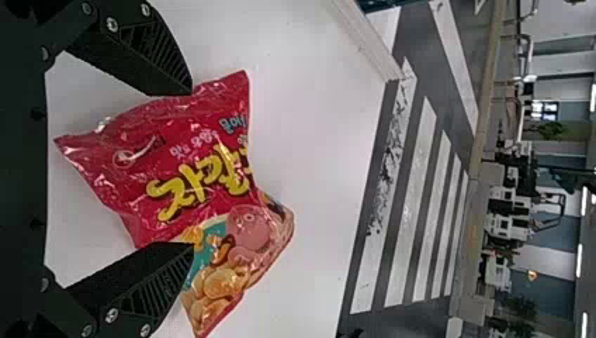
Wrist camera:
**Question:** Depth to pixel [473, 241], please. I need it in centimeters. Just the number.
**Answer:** 641.4

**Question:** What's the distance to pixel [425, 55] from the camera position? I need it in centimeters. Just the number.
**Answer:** 323.2

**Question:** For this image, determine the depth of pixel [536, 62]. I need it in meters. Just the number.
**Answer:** 12.072

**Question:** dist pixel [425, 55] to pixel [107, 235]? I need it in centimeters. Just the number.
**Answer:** 353.8

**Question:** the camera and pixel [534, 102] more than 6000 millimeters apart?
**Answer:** yes

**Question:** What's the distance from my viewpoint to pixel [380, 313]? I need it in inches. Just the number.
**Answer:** 113.2

